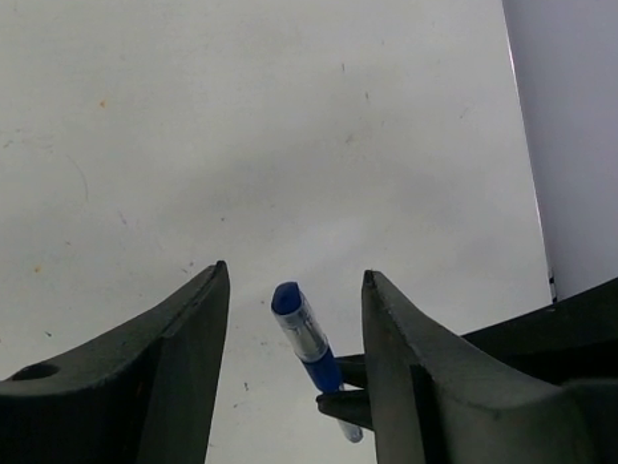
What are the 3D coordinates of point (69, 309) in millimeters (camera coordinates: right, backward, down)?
(-145, -316, 46)

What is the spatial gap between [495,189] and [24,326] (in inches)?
19.87

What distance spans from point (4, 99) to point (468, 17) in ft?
1.594

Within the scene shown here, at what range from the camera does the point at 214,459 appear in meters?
0.377

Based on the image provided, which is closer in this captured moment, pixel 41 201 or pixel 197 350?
pixel 197 350

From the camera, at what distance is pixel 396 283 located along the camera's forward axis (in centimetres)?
50.0

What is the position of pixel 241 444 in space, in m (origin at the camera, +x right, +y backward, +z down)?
(-0.050, -0.391, 0.158)

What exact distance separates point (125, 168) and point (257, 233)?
0.110 metres

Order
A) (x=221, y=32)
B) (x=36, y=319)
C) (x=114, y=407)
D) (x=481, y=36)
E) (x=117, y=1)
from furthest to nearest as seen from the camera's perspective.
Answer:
(x=481, y=36), (x=221, y=32), (x=117, y=1), (x=36, y=319), (x=114, y=407)

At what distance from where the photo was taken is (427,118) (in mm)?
532

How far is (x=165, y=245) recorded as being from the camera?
354mm

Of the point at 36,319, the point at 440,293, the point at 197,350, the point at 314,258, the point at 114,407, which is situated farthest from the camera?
the point at 440,293

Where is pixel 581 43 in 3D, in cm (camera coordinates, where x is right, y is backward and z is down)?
(33.5, -62.4, -23.2)

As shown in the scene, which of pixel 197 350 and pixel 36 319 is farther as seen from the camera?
pixel 36 319

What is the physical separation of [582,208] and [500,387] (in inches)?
27.74

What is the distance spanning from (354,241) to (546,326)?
30.0 cm

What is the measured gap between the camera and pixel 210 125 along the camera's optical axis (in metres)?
0.375

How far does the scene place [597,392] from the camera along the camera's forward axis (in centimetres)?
3.4

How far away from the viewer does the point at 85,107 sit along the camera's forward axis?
0.322 meters

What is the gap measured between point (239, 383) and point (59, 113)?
223mm

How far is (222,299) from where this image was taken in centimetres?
13.7

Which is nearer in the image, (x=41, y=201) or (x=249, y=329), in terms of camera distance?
(x=41, y=201)

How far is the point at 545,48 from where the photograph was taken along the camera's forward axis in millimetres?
655
